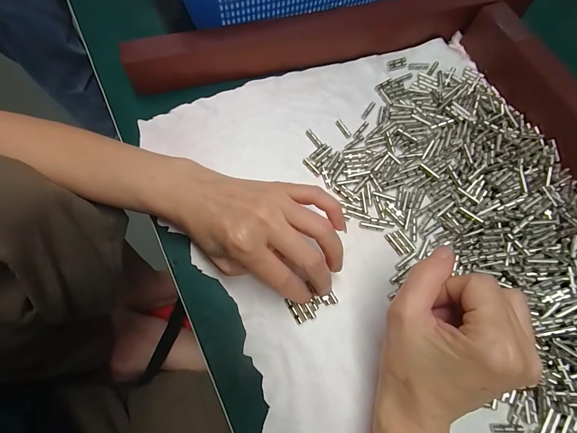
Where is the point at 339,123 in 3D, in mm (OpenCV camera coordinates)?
(48, -87, 272)

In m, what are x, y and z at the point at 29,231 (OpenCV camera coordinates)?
(-0.152, 0.009, 0.170)

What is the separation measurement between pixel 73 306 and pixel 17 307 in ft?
0.149

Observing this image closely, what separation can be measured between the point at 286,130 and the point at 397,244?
0.143 m

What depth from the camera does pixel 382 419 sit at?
167 millimetres

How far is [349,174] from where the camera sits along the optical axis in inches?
10.08

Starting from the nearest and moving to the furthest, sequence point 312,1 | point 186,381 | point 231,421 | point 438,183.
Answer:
point 231,421
point 438,183
point 312,1
point 186,381

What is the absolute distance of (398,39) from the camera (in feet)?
0.980

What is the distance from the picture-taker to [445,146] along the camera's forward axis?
10.39 inches

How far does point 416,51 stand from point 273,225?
265 millimetres

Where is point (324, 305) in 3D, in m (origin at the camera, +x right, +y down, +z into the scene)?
(0.027, 0.068, 0.220)

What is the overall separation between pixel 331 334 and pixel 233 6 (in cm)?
29.0

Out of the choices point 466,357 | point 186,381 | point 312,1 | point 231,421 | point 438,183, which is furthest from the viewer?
point 186,381

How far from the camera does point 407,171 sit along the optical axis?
257 mm

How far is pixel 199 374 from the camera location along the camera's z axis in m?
0.400

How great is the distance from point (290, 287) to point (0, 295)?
16.7 cm

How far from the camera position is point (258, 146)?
10.49 inches

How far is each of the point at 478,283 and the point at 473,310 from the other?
1.6 cm

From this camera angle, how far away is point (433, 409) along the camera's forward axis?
15.4 centimetres

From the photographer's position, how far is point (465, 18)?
289 mm

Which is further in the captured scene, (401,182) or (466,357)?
(401,182)

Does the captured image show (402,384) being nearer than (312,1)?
Yes

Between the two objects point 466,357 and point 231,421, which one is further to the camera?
point 231,421
